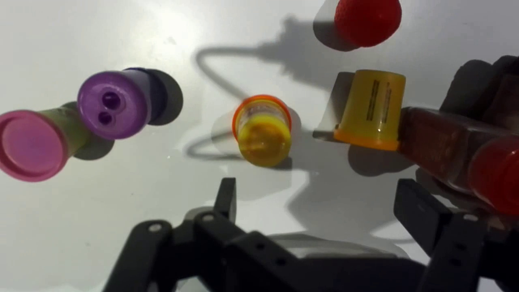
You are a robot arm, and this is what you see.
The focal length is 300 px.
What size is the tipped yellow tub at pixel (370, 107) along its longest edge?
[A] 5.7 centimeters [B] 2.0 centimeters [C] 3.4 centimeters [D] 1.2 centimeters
[A]
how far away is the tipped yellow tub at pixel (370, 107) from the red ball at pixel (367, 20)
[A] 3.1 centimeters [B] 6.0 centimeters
[B]
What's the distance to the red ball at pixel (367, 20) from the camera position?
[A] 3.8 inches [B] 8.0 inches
[B]
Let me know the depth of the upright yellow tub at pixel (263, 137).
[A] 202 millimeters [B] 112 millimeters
[A]
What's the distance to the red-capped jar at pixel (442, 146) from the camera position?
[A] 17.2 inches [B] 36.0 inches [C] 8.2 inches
[C]
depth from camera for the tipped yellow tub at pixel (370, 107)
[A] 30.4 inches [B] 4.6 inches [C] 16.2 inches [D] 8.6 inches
[D]
